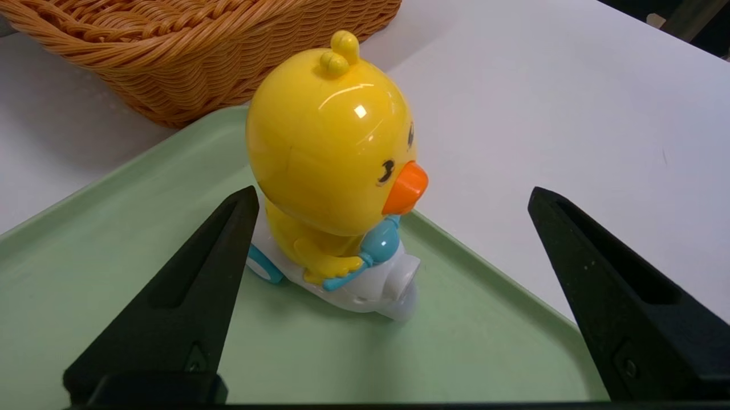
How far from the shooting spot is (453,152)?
25.5cm

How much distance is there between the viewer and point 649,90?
327 millimetres

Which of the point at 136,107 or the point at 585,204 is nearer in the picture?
the point at 136,107

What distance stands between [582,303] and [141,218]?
20.5 centimetres

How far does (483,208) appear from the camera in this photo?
23.2 centimetres

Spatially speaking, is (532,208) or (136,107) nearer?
(532,208)

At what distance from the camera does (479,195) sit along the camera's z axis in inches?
9.35

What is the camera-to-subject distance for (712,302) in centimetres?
21.4

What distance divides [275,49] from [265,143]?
0.153 meters

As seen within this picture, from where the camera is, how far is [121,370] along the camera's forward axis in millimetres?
61

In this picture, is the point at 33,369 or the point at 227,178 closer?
the point at 33,369

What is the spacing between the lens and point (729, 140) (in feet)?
0.985

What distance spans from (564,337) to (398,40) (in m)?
0.264

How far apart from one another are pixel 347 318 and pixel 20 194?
0.628ft

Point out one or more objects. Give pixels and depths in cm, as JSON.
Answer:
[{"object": "orange basket", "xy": [189, 50], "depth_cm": 15.6}, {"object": "yellow duck toy", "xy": [331, 165], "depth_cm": 9.8}, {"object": "green tray", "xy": [113, 274], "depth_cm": 17.9}]

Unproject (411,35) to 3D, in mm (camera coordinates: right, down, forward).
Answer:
(42, -155, 329)

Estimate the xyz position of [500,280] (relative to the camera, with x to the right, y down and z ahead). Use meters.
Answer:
(0.072, 0.038, 0.193)

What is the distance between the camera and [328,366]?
0.168m
